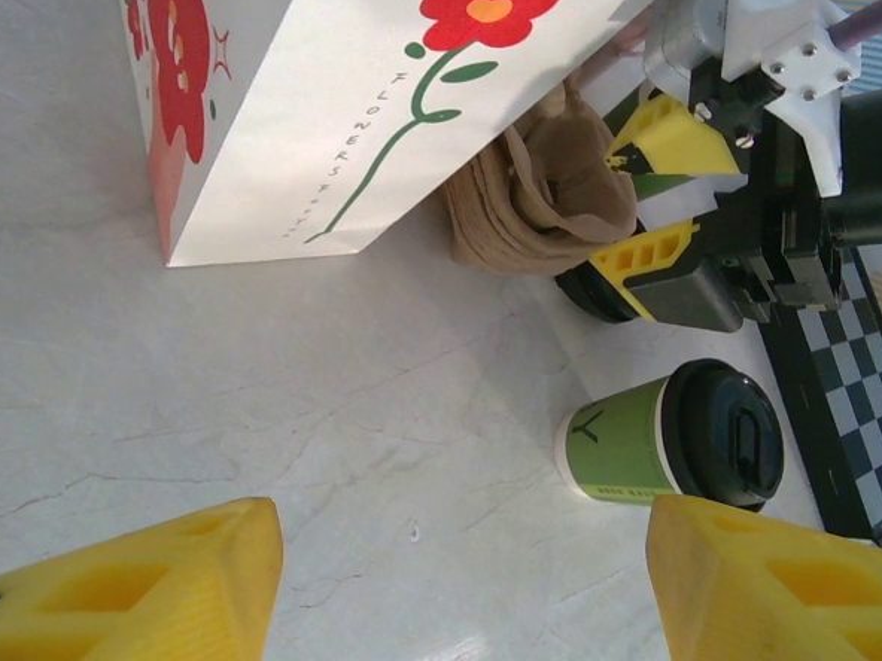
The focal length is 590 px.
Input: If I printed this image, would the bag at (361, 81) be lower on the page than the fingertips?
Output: no
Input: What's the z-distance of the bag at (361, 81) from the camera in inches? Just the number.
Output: 7.3
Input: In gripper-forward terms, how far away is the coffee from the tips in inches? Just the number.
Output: 7.3
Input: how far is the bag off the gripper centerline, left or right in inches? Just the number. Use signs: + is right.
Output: -1.2
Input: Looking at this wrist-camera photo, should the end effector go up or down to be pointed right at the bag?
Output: up
